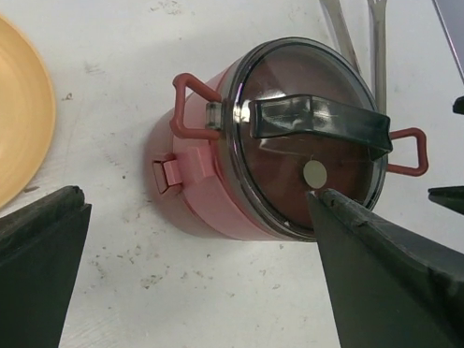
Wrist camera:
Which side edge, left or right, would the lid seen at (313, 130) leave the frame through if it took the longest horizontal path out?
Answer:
left
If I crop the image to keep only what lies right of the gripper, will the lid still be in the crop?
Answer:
yes
